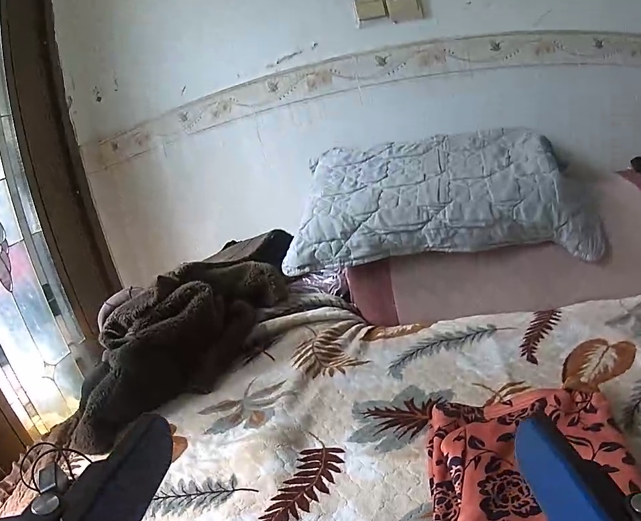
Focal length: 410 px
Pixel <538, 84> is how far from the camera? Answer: 89.0 centimeters.
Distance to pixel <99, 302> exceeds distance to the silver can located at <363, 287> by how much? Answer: No silver can in this image.
